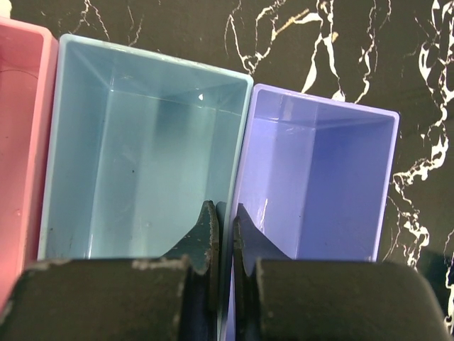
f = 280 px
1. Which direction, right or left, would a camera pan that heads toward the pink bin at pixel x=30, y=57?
left
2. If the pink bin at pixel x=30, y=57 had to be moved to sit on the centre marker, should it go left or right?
right
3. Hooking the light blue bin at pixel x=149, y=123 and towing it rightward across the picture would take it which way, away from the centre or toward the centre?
toward the centre
